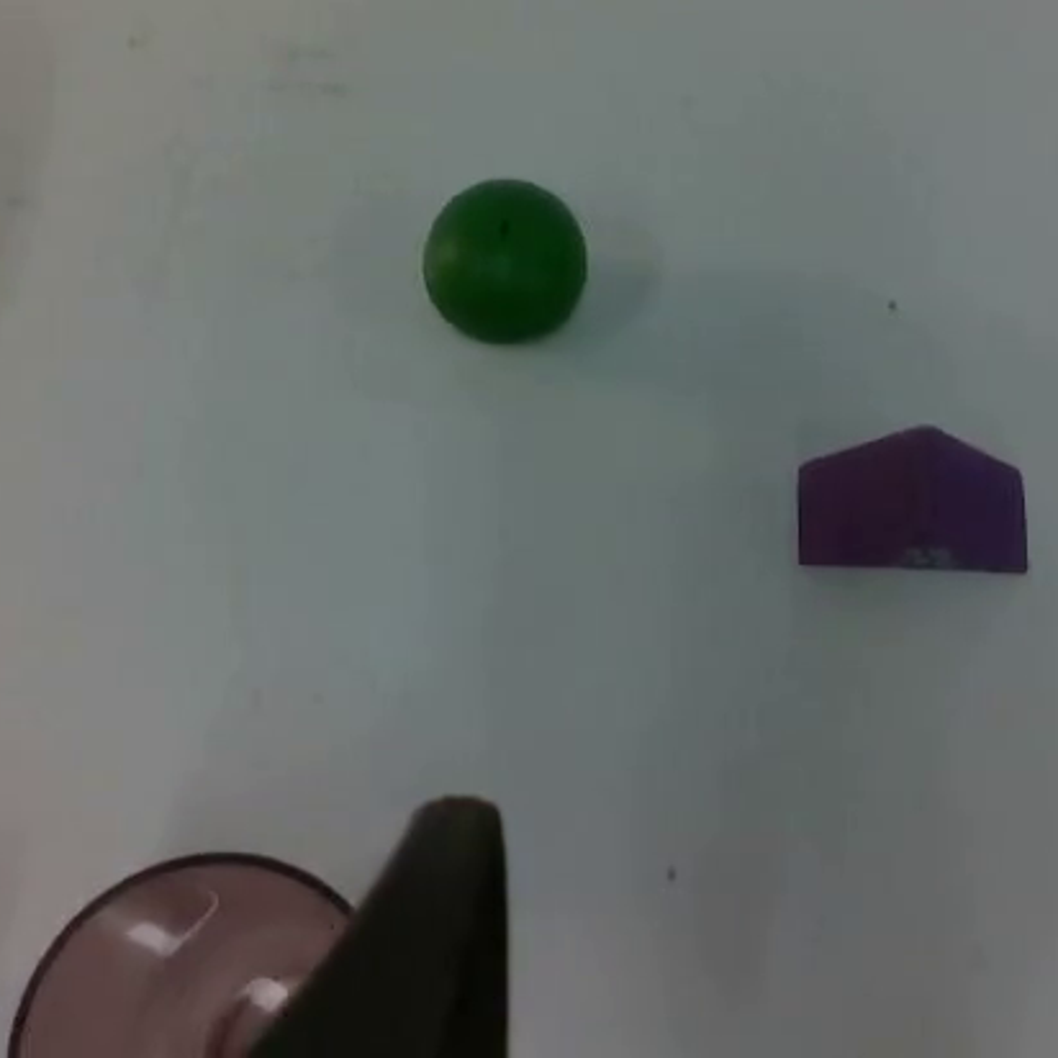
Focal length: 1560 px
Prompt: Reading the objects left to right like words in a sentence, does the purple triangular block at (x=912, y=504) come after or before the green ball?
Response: After.

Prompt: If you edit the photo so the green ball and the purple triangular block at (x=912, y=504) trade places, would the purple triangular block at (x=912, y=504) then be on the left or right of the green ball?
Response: Left.

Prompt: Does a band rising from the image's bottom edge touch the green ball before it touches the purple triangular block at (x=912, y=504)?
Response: No.

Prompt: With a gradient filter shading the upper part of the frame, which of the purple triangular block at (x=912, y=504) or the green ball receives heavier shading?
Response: The green ball.

